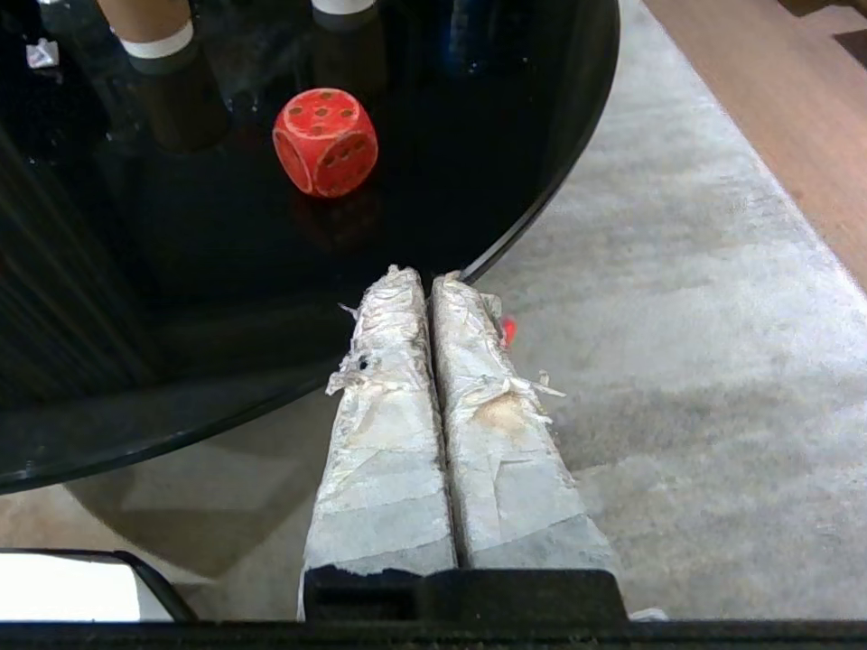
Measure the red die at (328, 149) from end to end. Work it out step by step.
Actual size ≈ 6.5 cm
Edge pixels: (305, 92), (346, 192)
Size in pixels = √((346 − 305)² + (192 − 92)²) = 108 px
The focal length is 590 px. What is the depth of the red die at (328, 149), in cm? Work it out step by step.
Depth = focal length × actual size / size in pixels = 590 × 6.5 / 108 = 35.5 cm
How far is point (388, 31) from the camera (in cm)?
47.3
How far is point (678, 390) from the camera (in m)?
0.74
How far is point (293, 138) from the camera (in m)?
0.34
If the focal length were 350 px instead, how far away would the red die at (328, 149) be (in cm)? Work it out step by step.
Depth = focal length × actual size / size in pixels = 350 × 6.5 / 108 = 21.1 cm
